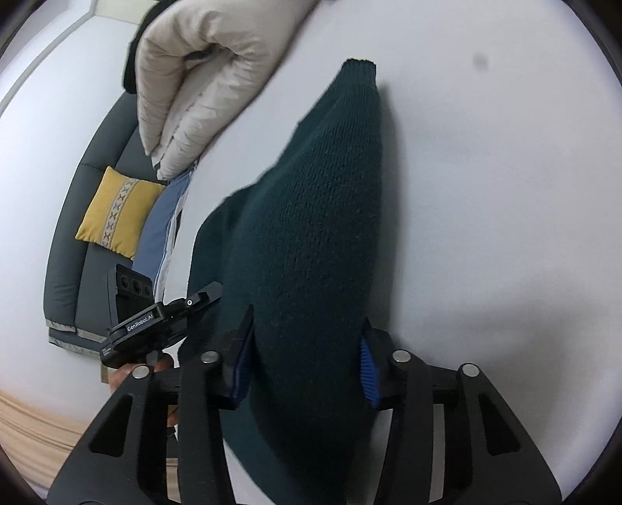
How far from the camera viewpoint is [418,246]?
3.92 inches

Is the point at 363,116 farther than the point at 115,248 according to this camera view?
No

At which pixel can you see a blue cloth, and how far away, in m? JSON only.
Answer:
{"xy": [163, 229], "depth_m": 0.743}

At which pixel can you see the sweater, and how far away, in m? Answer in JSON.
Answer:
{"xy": [322, 218], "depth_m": 0.103}

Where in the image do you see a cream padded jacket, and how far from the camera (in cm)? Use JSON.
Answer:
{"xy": [194, 78], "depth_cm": 42.4}

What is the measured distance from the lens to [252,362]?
0.10 meters

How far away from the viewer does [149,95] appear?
17.78 inches

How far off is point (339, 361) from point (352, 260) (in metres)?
0.04

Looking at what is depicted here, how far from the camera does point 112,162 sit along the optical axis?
1.03 m

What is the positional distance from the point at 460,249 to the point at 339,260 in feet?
0.17

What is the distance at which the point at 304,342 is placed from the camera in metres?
0.09

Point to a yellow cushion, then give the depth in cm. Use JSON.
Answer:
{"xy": [116, 212], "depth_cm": 92.7}

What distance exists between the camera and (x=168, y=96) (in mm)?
494

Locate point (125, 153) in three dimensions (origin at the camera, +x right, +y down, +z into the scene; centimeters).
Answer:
(-103.0, -57.3, 103.1)

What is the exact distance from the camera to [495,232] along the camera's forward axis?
0.236 ft

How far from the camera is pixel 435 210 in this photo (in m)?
0.10

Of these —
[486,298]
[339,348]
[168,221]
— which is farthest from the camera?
[168,221]

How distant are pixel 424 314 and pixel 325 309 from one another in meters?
0.04

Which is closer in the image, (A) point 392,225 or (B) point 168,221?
(A) point 392,225

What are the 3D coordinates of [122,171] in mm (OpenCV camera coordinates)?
(-1026, -462, 1029)

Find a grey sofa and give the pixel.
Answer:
(74, 249)

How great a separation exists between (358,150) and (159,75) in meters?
0.63

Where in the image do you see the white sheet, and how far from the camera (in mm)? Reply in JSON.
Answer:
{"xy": [486, 194], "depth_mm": 77}
